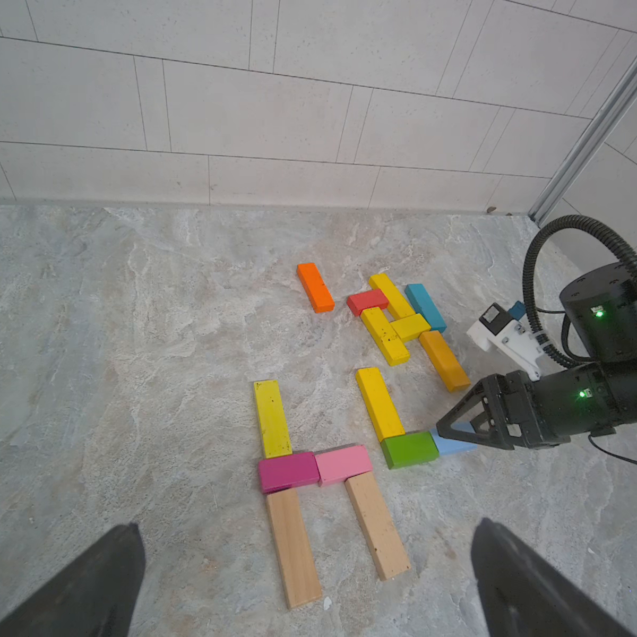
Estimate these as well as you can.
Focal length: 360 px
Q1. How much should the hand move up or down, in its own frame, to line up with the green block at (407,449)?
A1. The TCP, moving up or down in gripper coordinates to center on the green block at (407,449), needs to go 200 millimeters down.

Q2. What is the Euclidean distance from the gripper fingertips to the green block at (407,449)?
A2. The fingertips are 329 millimeters from the green block at (407,449).

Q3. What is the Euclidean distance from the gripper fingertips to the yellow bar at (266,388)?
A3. The fingertips are 319 millimeters from the yellow bar at (266,388).

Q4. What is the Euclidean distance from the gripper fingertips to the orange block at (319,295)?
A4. The fingertips are 436 millimeters from the orange block at (319,295).

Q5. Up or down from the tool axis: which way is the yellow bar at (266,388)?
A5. To aim directly at the yellow bar at (266,388), the end effector must shift, in its own frame, down.

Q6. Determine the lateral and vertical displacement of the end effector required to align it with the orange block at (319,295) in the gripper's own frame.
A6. To line the gripper up with the orange block at (319,295) in its own frame, it should move 14 millimeters right and 100 millimeters down.

